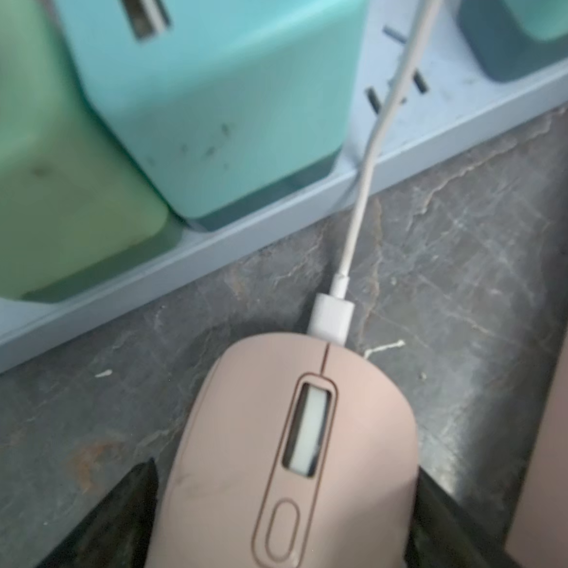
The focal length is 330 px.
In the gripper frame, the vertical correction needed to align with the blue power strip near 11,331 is 1.6 inches up.
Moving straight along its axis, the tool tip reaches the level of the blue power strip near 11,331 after 0.3 inches.
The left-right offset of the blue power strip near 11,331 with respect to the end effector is 2.6 inches left.
